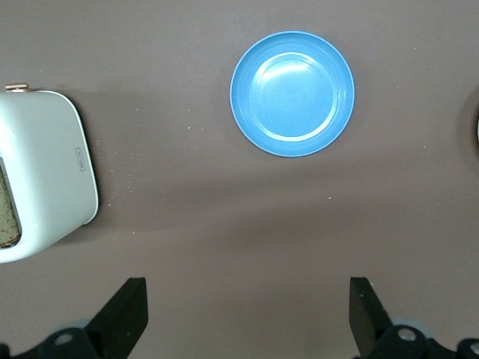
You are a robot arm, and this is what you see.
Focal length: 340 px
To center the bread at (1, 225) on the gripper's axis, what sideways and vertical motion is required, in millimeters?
The in-plane displacement from the gripper axis to the bread at (1, 225) amounts to 335 mm to the left and 52 mm down.
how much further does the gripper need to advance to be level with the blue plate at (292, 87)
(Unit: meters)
0.406 m in the pointing direction.
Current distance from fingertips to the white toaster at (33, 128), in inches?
16.8 in away.
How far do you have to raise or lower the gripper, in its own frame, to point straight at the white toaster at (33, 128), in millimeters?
The gripper's vertical error to the white toaster at (33, 128), expressed in its own frame, is 72 mm up.
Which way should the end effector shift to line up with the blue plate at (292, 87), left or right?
Going by the photo, right.
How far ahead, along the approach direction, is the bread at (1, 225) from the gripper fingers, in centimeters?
Approx. 26.6 cm.
